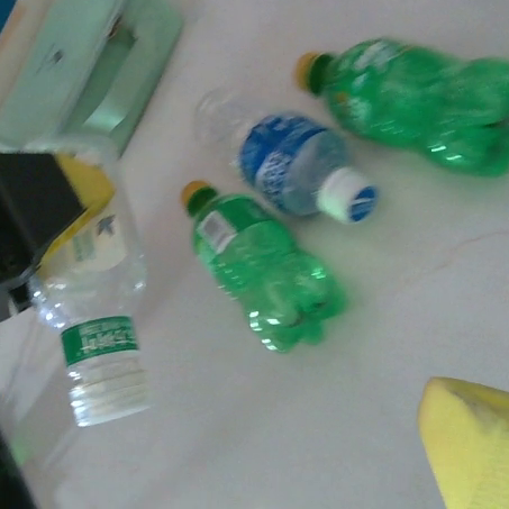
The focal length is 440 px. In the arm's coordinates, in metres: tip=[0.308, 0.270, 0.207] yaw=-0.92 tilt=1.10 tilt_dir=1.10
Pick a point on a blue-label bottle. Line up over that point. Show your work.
Blue-label bottle: pixel (292, 165)
Spot straight below the gripper: (446, 436)
Error right in the image ≈ -0.040 m
Error up in the image ≈ 0.156 m
Image right, in the arm's axes = (cos(yaw), sin(yaw)) = (cos(-0.92), sin(-0.92)) = (0.606, -0.796)
Image up, in the arm's axes = (-sin(yaw), cos(yaw)) = (0.796, 0.606)
Move = error right × image right + error up × image up = -0.040 × (0.606, -0.796) + 0.156 × (0.796, 0.606) = (0.100, 0.126) m
New position = tip + move = (0.308, 0.270) + (0.100, 0.126) = (0.408, 0.396) m
Distance to move = √(0.100² + 0.126²) = 0.161 m
Lined up to begin with (within 0.02 m)? 0.161 ≥ 0.02, so no
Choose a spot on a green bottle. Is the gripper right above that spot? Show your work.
Green bottle: pixel (266, 267)
Spot straight below the gripper: (446, 436)
Error right in the image ≈ -0.065 m
Error up in the image ≈ 0.093 m
Image right, in the arm's axes = (cos(yaw), sin(yaw)) = (cos(-0.92), sin(-0.92)) = (0.606, -0.796)
Image up, in the arm's axes = (-sin(yaw), cos(yaw)) = (0.796, 0.606)
Move = error right × image right + error up × image up = -0.065 × (0.606, -0.796) + 0.093 × (0.796, 0.606) = (0.035, 0.108) m
New position = tip + move = (0.308, 0.270) + (0.035, 0.108) = (0.343, 0.378) m
Distance to move = √(0.035² + 0.108²) = 0.114 m
Lined up (within 0.02 m)? 0.114 ≥ 0.02, so no
